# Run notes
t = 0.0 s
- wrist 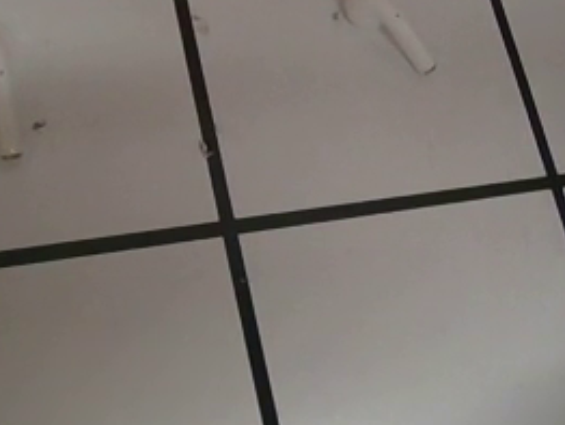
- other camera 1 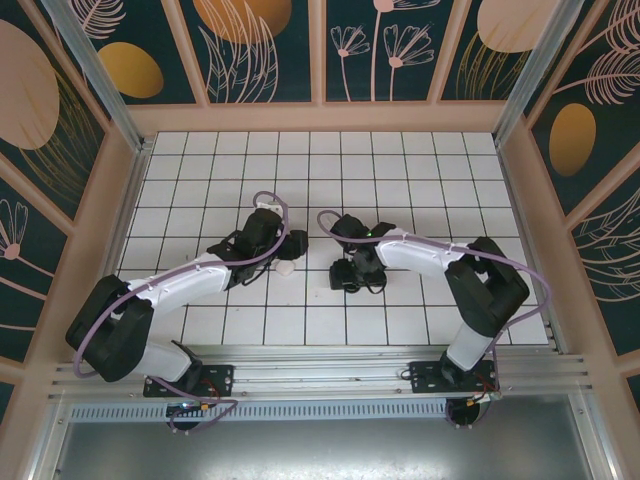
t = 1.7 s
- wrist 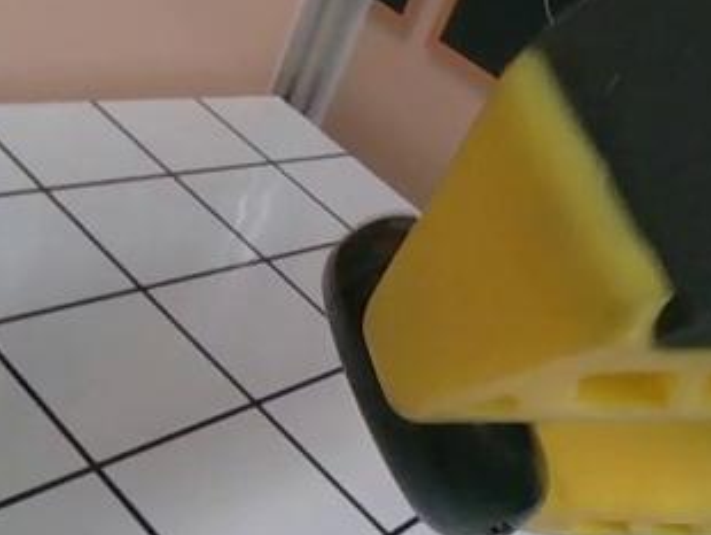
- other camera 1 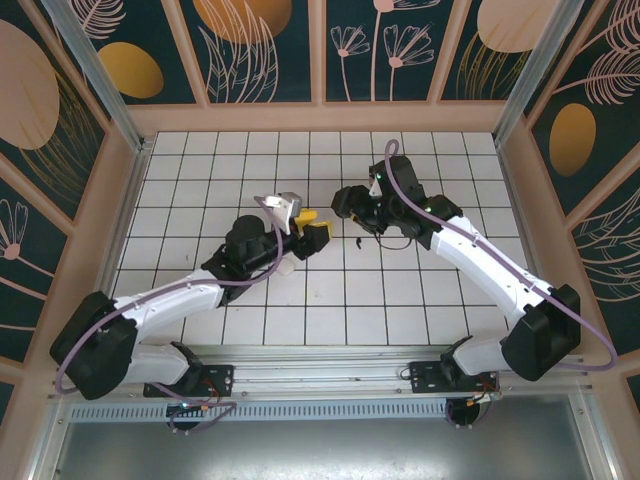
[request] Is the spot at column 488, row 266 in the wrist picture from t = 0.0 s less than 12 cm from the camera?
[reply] No
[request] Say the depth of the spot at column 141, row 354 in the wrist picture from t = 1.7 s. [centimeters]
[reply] Approx. 47.1 cm
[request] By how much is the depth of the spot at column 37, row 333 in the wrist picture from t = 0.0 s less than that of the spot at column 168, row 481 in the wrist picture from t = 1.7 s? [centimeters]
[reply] 21.7 cm
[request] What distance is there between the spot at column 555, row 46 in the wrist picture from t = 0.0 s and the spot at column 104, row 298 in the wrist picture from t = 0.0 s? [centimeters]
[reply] Approx. 15.9 cm
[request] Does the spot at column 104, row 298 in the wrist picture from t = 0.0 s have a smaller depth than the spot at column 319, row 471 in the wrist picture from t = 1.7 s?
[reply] Yes
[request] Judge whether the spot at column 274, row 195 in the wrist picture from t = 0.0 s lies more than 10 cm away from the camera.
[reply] Yes
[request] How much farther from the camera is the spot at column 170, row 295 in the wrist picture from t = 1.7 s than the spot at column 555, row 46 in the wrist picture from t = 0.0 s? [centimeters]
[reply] 25.9 cm
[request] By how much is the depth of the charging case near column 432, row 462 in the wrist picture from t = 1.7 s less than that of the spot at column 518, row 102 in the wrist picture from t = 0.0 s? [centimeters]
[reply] 13.5 cm
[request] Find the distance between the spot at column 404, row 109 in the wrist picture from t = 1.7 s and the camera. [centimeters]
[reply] Approx. 81.1 cm
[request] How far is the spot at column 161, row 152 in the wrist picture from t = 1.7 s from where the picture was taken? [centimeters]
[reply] Approx. 65.8 cm
